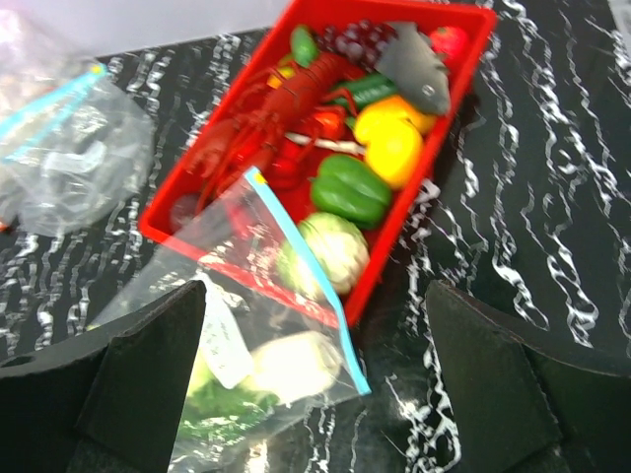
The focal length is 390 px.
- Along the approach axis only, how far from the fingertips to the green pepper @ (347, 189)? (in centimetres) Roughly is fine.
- 24 centimetres
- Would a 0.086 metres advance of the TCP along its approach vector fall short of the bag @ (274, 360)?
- no
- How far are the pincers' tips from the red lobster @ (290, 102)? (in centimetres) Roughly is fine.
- 37 centimetres
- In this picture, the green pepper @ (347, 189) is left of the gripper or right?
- right
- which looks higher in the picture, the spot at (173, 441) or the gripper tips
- the gripper tips
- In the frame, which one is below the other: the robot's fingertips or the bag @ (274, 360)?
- the bag @ (274, 360)
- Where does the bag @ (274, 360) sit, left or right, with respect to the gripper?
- left
